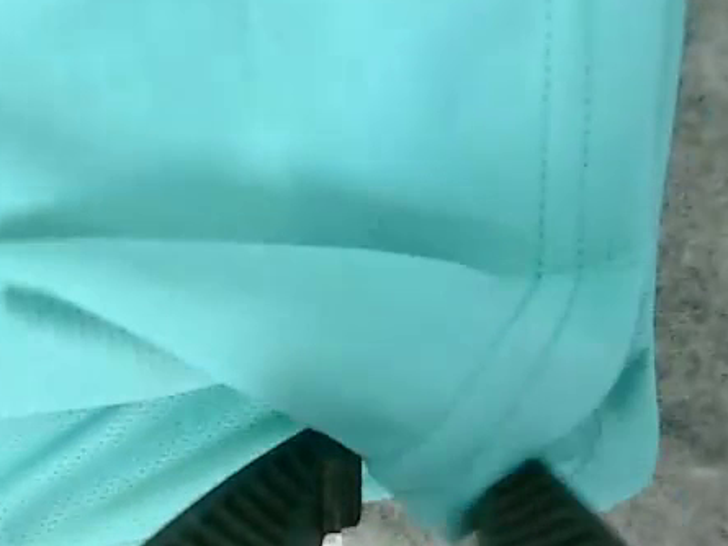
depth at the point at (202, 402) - 5 inches
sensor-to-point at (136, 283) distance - 5 inches
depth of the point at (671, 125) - 5 inches
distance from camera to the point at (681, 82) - 5 inches
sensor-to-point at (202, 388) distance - 5 inches
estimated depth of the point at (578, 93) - 5 inches
